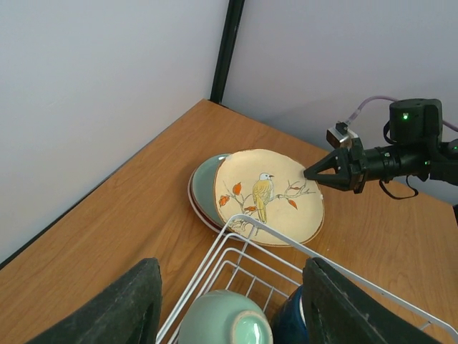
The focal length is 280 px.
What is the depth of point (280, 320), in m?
0.34
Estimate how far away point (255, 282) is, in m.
0.44
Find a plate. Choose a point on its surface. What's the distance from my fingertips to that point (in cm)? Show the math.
Where the fingertips would meet: pixel (230, 275), depth ~ 9.5 cm
Plate: pixel (261, 184), depth ~ 50.6 cm
Ahead = object depth - fingertip depth = 50.6 - 9.5 = 41.1 cm
Right of the fingertips ~ 6.1 cm
Down from the fingertips ~ -1.4 cm
Straight-line distance = sqrt(ahead**2 + right**2 + down**2) = sqrt(41.1**2 + 6.1**2 + (-1.4)**2) = 41.6 cm
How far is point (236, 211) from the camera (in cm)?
46.9
